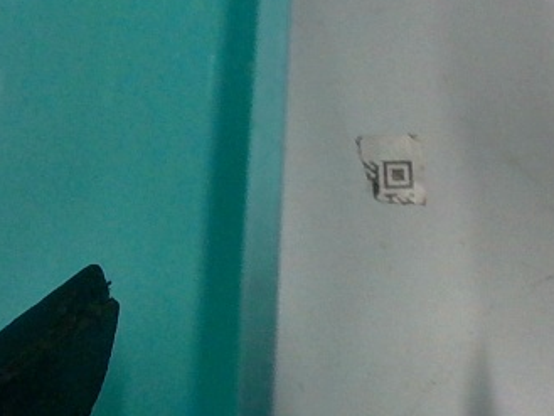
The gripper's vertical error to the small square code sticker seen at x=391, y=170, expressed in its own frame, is 1 inch down.
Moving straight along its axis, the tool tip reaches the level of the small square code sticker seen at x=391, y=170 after 3 inches.
